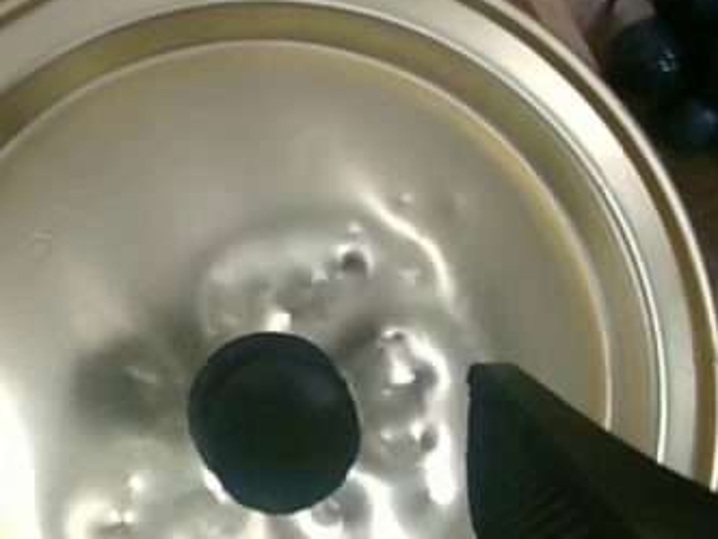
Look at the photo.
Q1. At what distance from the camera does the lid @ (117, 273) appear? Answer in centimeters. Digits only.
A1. 15.1

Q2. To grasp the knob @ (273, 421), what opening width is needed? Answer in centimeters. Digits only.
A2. 2.5

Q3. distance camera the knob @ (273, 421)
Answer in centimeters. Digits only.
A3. 12.5

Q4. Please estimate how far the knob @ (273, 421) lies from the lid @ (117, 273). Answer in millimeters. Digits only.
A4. 44

